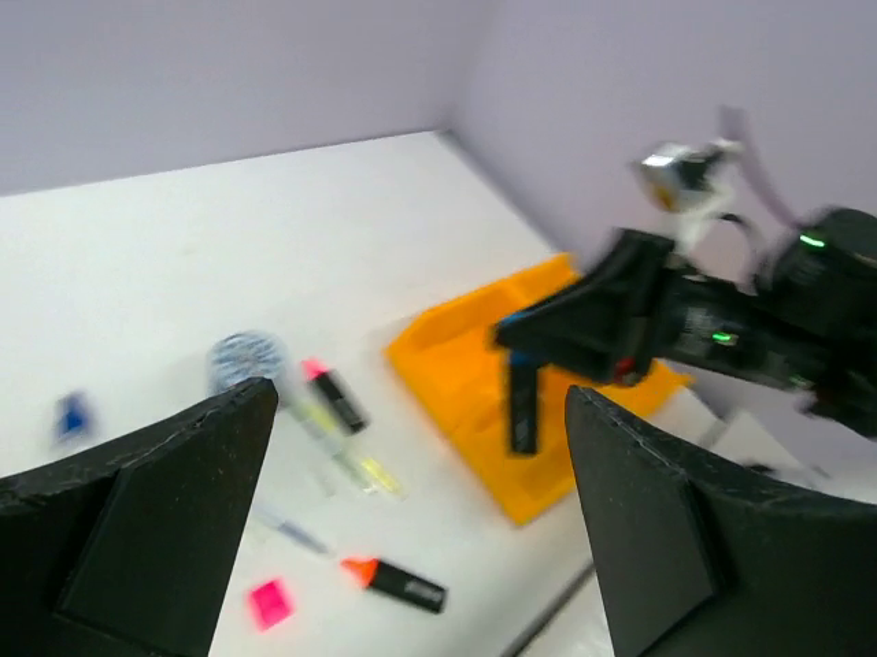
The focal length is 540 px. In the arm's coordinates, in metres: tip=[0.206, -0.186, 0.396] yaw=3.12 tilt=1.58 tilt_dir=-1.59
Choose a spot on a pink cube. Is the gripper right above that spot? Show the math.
Pink cube: pixel (269, 602)
Spot straight below the gripper: (265, 645)
Gap right in the picture ≈ -0.004 m
Gap up in the picture ≈ 0.031 m
Picture right, in the arm's axes = (cos(yaw), sin(yaw)) = (cos(3.12), sin(3.12)) = (-1.000, 0.022)
Picture up, in the arm's axes = (-sin(yaw), cos(yaw)) = (-0.022, -1.000)
Move = gap right × picture right + gap up × picture up = -0.004 × (-1.000, 0.022) + 0.031 × (-0.022, -1.000) = (0.003, -0.031) m
Target = tip + move = (0.206, -0.186) + (0.003, -0.031) = (0.209, -0.217) m
Length of the move = √(0.003² + (-0.031)²) = 0.031 m
Lined up (within 0.02 m)? 0.031 ≥ 0.02, so no
